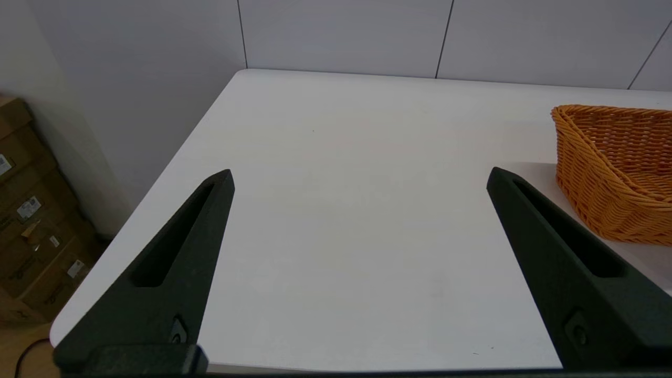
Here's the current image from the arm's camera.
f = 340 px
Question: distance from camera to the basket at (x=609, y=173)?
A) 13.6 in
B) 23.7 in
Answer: A

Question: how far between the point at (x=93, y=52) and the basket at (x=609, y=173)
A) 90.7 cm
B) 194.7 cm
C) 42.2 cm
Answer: A

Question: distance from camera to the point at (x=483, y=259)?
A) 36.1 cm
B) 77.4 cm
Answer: A

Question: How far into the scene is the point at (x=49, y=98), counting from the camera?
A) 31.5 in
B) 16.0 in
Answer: A

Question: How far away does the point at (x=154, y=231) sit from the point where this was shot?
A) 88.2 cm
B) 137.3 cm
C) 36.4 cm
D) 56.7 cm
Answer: C

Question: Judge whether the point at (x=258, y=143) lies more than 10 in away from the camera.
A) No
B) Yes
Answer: B

